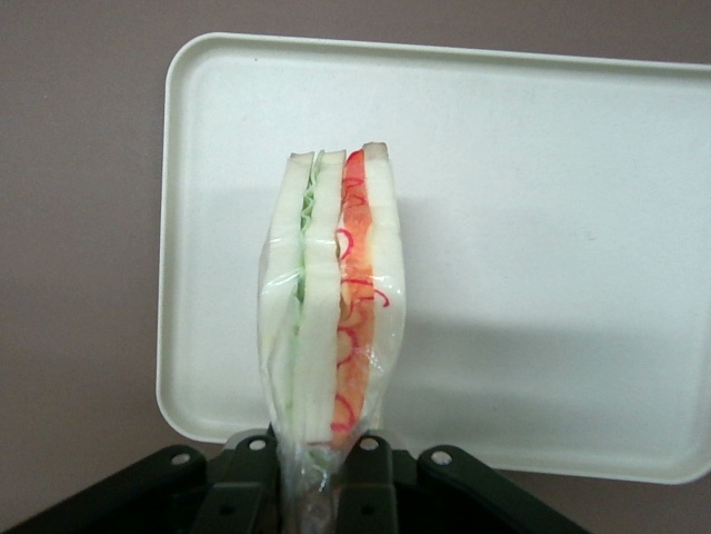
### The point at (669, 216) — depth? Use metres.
0.275m

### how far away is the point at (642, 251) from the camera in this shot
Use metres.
0.278m

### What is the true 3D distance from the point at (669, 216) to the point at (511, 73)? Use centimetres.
13.7cm

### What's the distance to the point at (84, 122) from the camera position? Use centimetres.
28.6cm

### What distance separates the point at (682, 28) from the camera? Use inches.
10.4in

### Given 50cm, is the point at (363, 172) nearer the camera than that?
Yes

